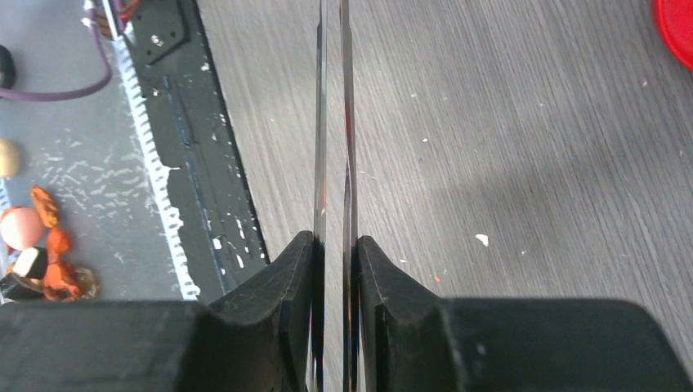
Of pixel (x=497, y=24) and pixel (x=145, y=148), the lower depth value goes to pixel (x=497, y=24).
Of the pair pixel (x=110, y=263) and pixel (x=572, y=36), the one farther out is pixel (x=110, y=263).
In terms of distance to the camera, between pixel (x=366, y=16) and pixel (x=628, y=259) the larger belongs to pixel (x=366, y=16).
The distance from the camera to pixel (x=582, y=272) is 227 millimetres.
Pixel (x=572, y=36) lies at a distance from pixel (x=145, y=148) of about 411 millimetres.
Pixel (x=110, y=263) and pixel (x=582, y=272) are 503 millimetres apart.
